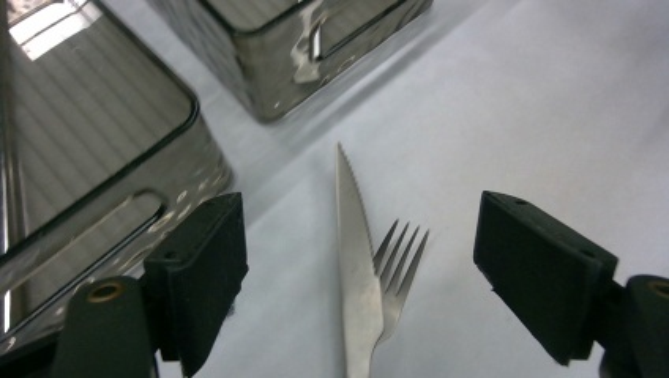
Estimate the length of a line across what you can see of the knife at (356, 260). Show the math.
Real size ≈ 1.6 cm
Endpoints: (340, 262), (372, 260)
Apparent size = sqrt((372 - 340)^2 + (262 - 260)^2) = 32 px
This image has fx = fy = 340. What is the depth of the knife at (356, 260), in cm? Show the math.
Distance = focal length * real size / apparent size = 340 * 1.6 / 32 = 17.0 cm
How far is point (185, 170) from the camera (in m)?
0.140
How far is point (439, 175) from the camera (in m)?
0.201
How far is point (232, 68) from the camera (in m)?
0.162
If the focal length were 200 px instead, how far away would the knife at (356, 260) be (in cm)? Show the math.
Distance = focal length * real size / apparent size = 200 * 1.6 / 32 = 10.0 cm
